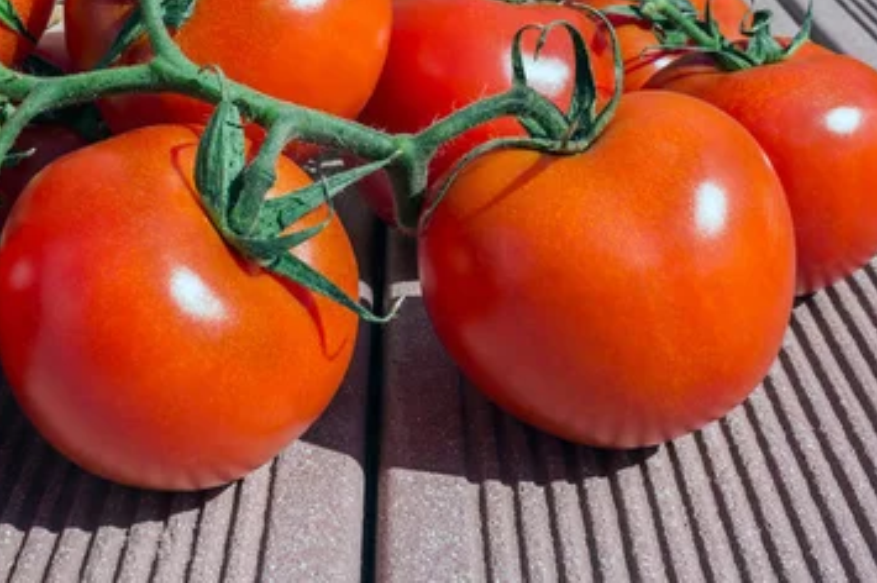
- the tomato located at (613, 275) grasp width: 0.070 meters
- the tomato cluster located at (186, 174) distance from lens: 0.384 meters
